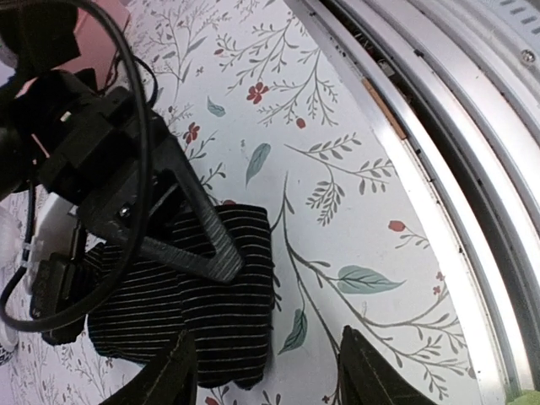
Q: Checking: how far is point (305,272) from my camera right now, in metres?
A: ~0.151 metres
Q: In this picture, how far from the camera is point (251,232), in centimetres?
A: ~15.7 centimetres
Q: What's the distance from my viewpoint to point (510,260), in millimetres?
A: ~116 millimetres
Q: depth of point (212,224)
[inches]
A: ~5.5 inches
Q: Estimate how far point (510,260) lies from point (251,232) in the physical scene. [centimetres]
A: ~14.8 centimetres
